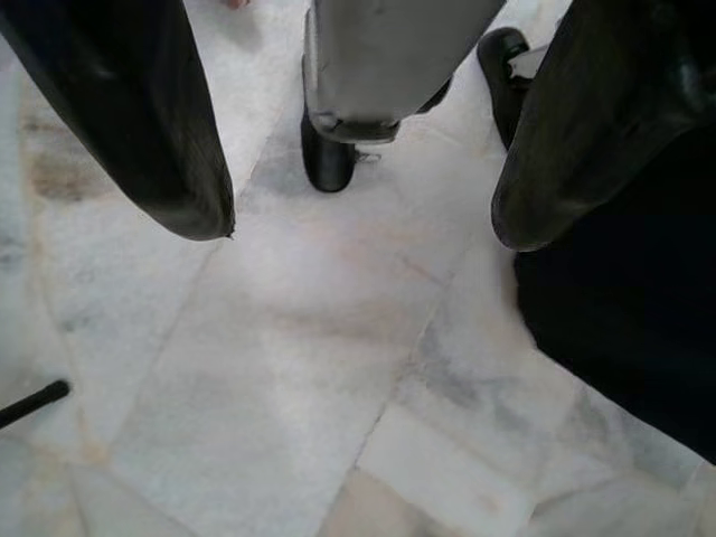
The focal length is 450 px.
in the picture how much farther away the spot at (444,499) is than the spot at (668,129)
In mm, please. 599
For this image, determine the depth of the spot at (453,245). In mm, please. 642
What's the distance from my viewpoint to the spot at (260,225)? In mm, please. 599
What's the range from the camera to the spot at (59,460)? In mm, please. 602
From where this photo was taken, how far away is the spot at (395,292)? In mm, please. 644
How long would a straight line from the spot at (395,292) to the spot at (388,358) be? In mm, please. 97
